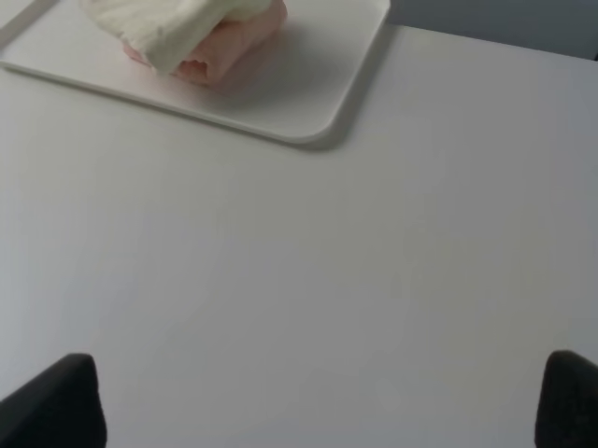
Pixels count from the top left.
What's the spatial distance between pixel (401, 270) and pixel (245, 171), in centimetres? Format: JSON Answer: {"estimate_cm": 16.0}
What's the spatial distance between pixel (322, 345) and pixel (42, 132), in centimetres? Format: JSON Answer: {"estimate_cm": 32.0}
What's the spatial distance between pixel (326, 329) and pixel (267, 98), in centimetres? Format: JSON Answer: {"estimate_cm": 26.1}
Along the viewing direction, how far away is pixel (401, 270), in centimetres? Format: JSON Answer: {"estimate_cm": 43.6}
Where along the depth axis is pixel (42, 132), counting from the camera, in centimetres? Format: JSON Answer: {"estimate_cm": 51.3}
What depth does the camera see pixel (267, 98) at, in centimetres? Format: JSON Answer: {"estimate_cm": 56.4}
